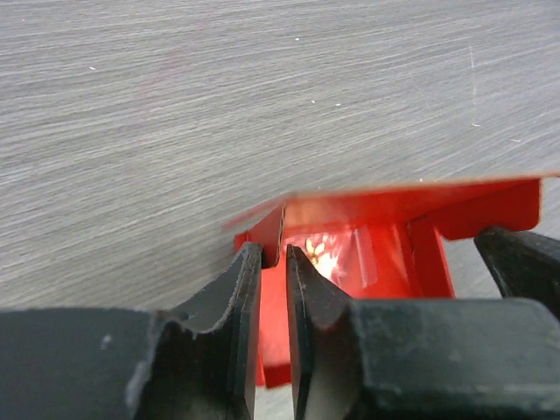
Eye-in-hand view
- depth of pixel [104, 258] relative to pixel [531, 196], how much more
In mm, please. A rough figure will do. Tell me briefly.
- by 32 mm
- Is pixel [457, 18] nearer to the camera than pixel [352, 43], or the other way round? Tell me briefly.
- Pixel [352, 43] is closer to the camera.
- Check whether the distance from the camera to pixel [75, 94] is below 90 mm.
- Nope
- Pixel [267, 195] or pixel [473, 93]: which one is nearer the camera? Tell me briefly.
- Pixel [267, 195], by the look of it.
- how far is it pixel [457, 18] to pixel [267, 195]
In mm, please. A rough figure will do. Tell me briefly.
- 299 mm
- Find the real distance, not the image one, between pixel [75, 94] and pixel [473, 93]. In mm, please. A rough figure will do. Tell me briefly.
- Straight line: 339 mm.
- How far apart are pixel [531, 196] and pixel [352, 43] in real space, point to point? In mm, please. A rough figure will do. Tell me briefly.
- Around 204 mm, point to point.
